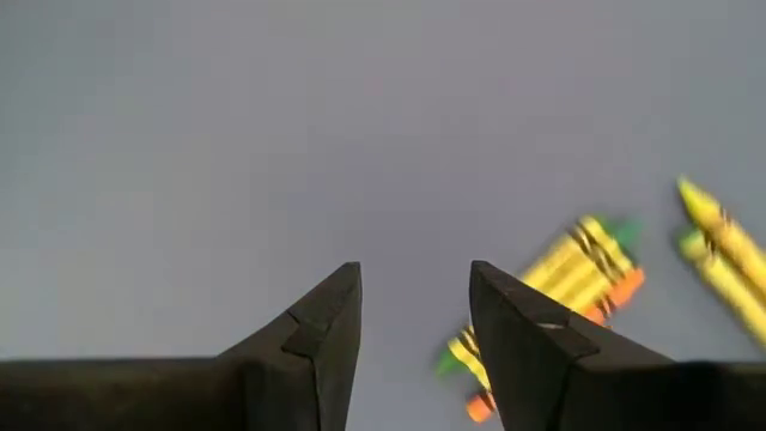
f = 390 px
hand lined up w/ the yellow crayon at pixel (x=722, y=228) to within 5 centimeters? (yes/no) No.
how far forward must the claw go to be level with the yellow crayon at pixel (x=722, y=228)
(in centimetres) 4.4
